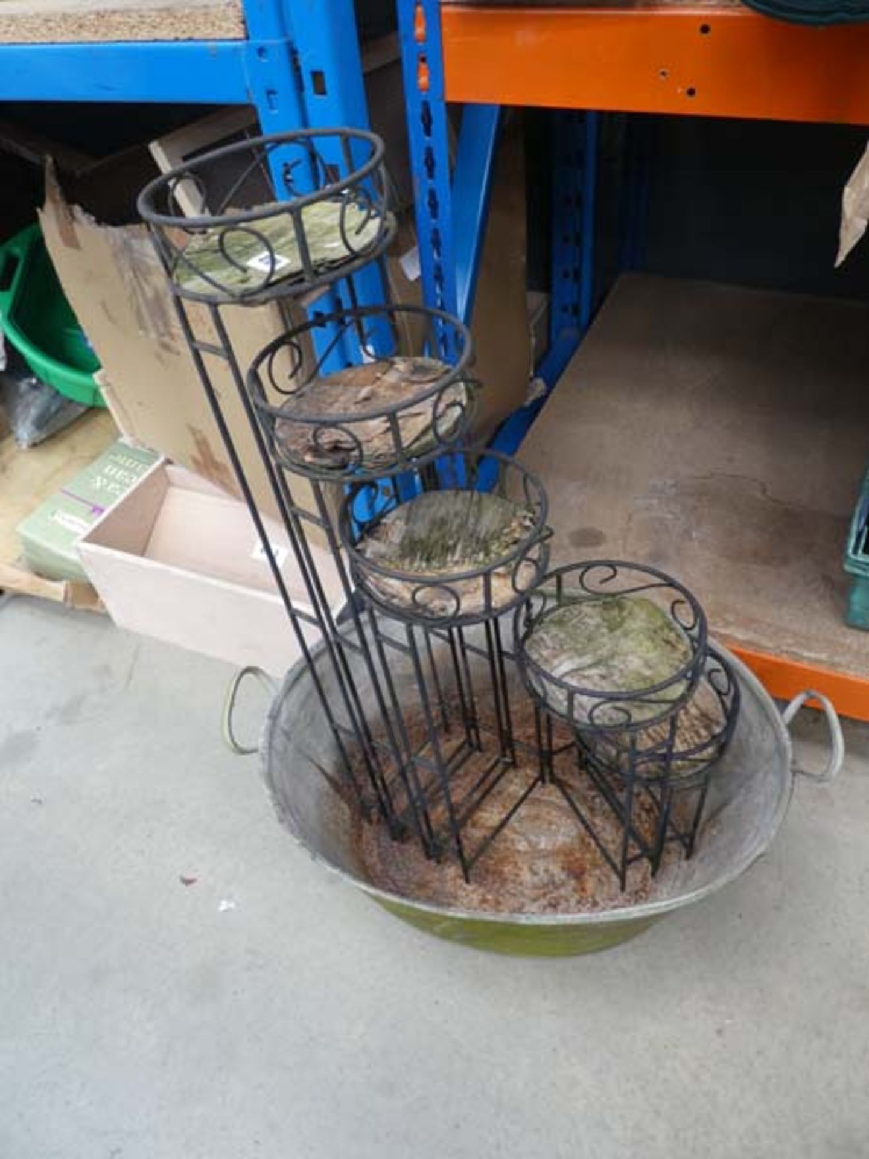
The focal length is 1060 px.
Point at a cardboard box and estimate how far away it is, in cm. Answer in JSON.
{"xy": [165, 357], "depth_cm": 161.8}
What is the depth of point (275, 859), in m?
1.50
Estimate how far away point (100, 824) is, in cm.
156.5
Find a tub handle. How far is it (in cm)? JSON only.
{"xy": [831, 725], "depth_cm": 121.0}
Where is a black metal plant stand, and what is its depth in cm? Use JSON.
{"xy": [400, 511], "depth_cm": 120.8}
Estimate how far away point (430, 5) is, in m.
1.12
